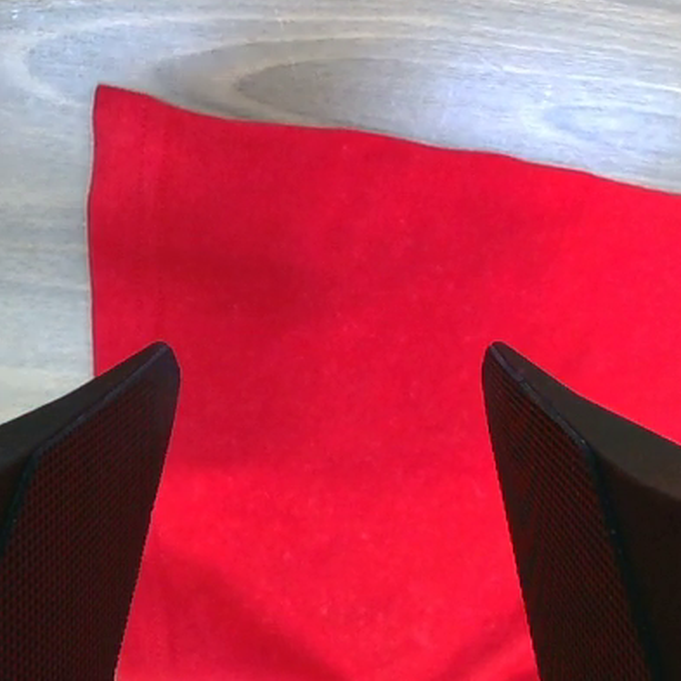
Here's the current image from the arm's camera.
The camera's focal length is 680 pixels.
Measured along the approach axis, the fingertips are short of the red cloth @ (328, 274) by 5.6cm.
